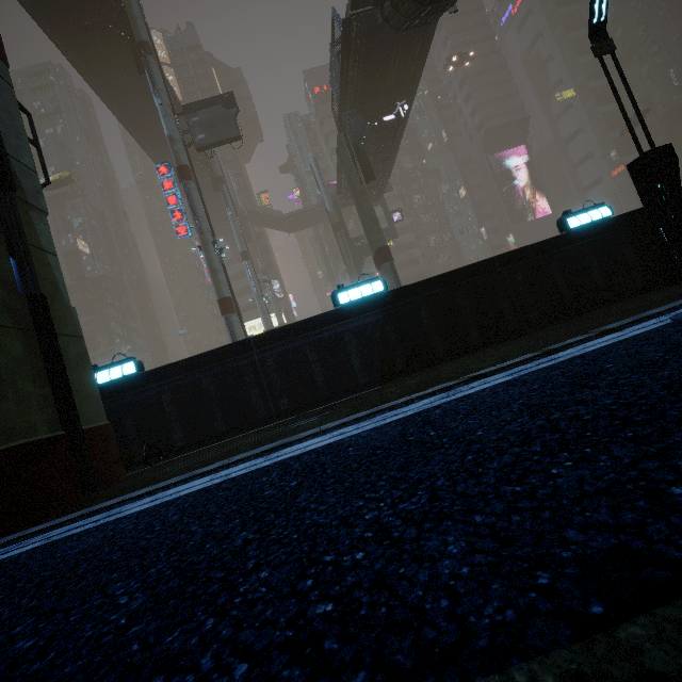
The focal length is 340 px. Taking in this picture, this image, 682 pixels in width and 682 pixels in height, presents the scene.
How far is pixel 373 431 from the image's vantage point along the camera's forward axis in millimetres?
3264

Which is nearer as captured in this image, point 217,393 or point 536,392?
point 536,392

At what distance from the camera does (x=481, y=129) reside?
62969 mm

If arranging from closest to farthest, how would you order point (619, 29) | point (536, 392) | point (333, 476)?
1. point (333, 476)
2. point (536, 392)
3. point (619, 29)

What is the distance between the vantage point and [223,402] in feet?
24.4

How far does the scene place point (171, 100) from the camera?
910 inches

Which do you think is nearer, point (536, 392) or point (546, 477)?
point (546, 477)

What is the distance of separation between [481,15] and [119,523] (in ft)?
301

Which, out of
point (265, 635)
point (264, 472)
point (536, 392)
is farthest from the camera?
point (264, 472)

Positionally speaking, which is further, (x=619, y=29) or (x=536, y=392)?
(x=619, y=29)

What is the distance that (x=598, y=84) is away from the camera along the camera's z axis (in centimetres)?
7312

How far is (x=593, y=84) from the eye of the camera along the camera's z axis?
73.1m

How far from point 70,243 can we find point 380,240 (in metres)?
65.0

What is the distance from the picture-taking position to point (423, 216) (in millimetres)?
64812

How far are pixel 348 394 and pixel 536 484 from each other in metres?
6.28

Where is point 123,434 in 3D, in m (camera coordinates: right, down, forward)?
(-4.67, 2.00, 7.31)

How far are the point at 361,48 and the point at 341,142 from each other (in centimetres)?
478

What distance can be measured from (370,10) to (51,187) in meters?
48.5

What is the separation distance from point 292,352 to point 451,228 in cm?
6482

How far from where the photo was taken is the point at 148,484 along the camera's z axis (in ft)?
15.7

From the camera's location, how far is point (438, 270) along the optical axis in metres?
65.4

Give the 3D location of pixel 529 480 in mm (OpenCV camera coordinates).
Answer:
(756, 559, 1371)

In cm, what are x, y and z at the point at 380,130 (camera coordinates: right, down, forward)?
(289, -1523, 2467)
